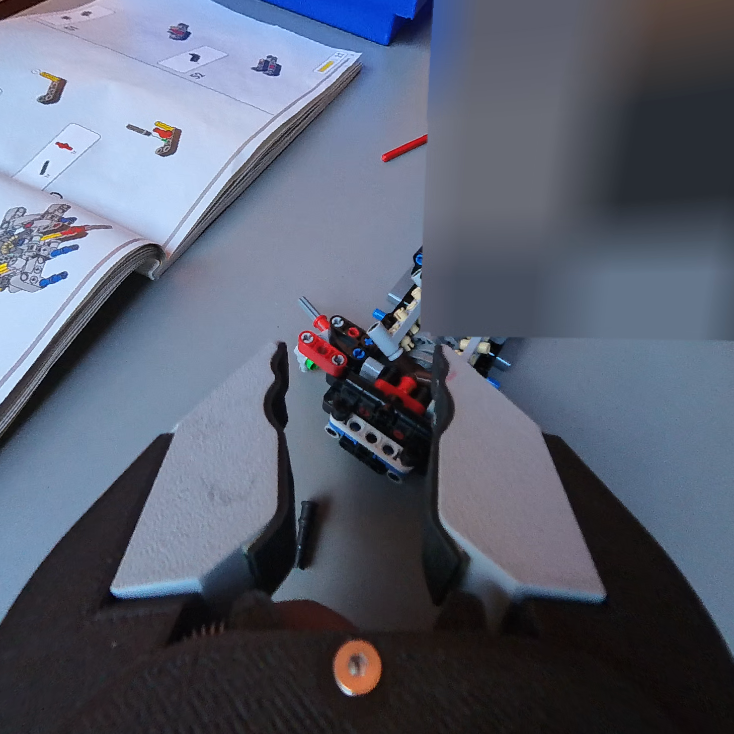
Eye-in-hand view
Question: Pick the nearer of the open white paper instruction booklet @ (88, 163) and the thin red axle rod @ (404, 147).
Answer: That would be the open white paper instruction booklet.

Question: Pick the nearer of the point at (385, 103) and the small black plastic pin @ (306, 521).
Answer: That would be the small black plastic pin @ (306, 521).

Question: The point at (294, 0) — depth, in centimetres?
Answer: Somewhere near 37 cm.

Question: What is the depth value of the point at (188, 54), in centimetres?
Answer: Estimated at 29 cm.

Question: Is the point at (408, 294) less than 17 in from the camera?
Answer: Yes.

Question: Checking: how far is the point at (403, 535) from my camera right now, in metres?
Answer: The point at (403, 535) sits about 0.16 m away.

